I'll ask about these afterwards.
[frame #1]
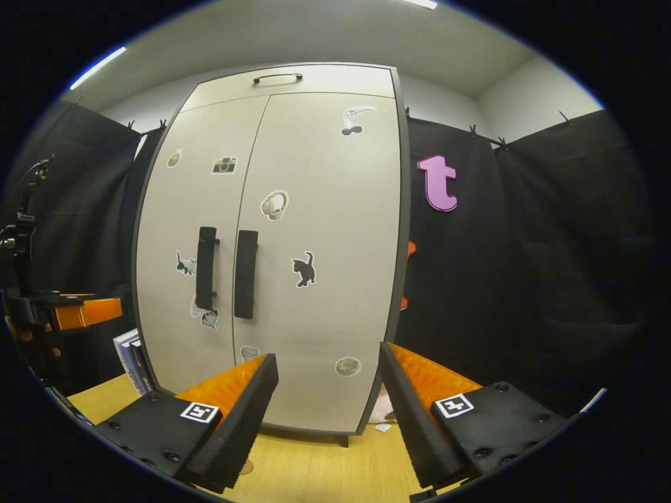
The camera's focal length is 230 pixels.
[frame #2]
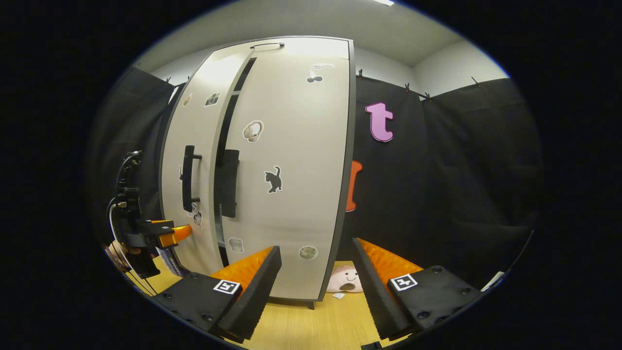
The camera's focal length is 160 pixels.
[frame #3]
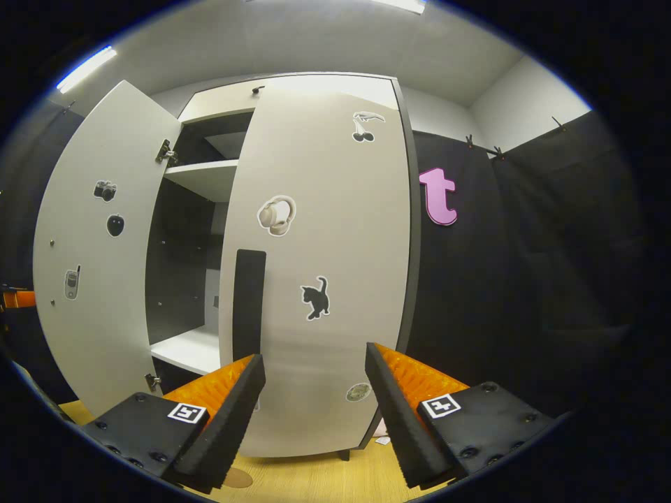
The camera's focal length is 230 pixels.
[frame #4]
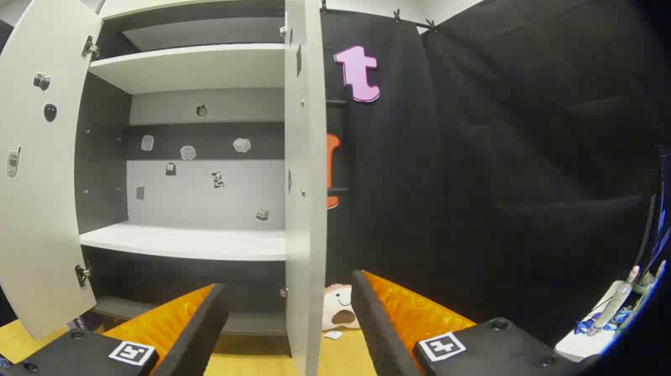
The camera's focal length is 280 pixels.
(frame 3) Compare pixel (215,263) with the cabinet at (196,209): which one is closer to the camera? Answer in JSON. {"answer": "cabinet at (196,209)"}
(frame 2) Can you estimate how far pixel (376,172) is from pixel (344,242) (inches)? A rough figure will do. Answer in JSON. {"answer_in": 18}
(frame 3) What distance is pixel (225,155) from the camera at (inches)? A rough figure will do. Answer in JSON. {"answer_in": 21}
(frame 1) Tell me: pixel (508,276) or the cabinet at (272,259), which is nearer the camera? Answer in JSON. {"answer": "cabinet at (272,259)"}
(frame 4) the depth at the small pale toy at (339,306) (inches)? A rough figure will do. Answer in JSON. {"answer_in": 26}
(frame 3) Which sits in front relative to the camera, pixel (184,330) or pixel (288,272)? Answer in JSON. {"answer": "pixel (288,272)"}
